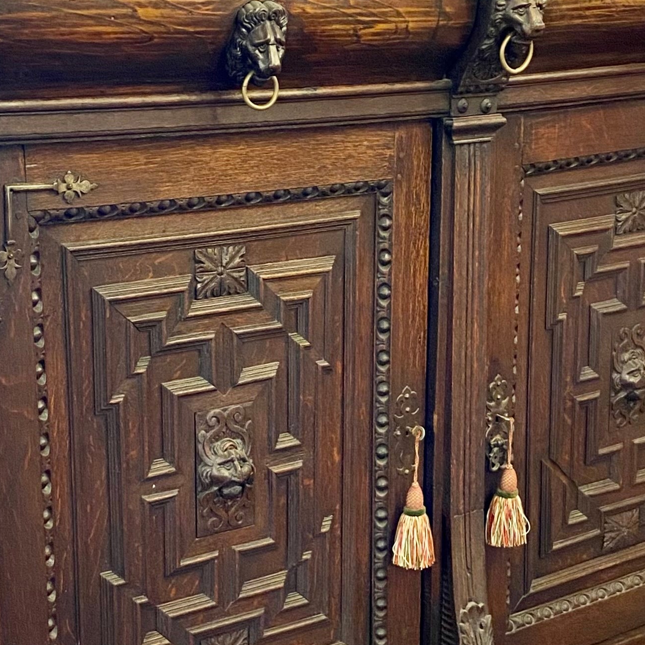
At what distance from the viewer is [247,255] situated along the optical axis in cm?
175

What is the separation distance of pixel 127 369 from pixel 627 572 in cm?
97

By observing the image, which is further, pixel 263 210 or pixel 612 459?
pixel 612 459

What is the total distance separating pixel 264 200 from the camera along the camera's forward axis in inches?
68.9

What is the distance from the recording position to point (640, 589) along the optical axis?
228cm

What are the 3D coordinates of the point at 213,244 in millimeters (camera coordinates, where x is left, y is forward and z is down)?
(127, 1721, -90)

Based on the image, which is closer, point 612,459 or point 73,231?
point 73,231

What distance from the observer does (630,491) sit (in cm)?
225

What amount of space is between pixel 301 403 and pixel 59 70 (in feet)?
1.76

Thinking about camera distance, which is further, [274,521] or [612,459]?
[612,459]

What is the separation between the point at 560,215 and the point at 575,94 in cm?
17

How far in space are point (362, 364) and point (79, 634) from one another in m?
0.49

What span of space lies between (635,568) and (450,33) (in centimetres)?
94

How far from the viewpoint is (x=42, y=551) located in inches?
65.1

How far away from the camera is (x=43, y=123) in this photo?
1.54m

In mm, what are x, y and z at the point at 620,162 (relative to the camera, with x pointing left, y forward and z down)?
(-419, 2109, -224)

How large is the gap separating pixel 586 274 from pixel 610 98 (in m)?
0.24

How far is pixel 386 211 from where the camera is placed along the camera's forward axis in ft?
6.11

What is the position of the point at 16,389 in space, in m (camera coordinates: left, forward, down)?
(0.33, 1.60, 0.07)

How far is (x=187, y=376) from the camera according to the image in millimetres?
1741

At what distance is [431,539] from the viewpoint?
1966 millimetres
